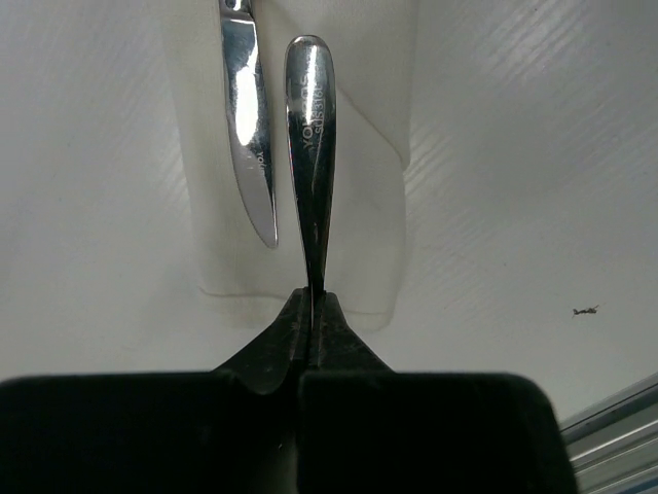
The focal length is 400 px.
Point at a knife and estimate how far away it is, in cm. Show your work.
Pixel: (246, 113)
Edges: (228, 125), (268, 121)
Span in the image = √((268 - 228)² + (125 - 121)²) = 40 px
Real span ≈ 1.7 cm
Distance = focal length · real span / span in the image = 400 · 1.7 / 40 = 17.0 cm
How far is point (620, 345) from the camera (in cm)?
22.1
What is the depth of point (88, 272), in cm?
20.9
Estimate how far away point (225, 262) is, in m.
0.20
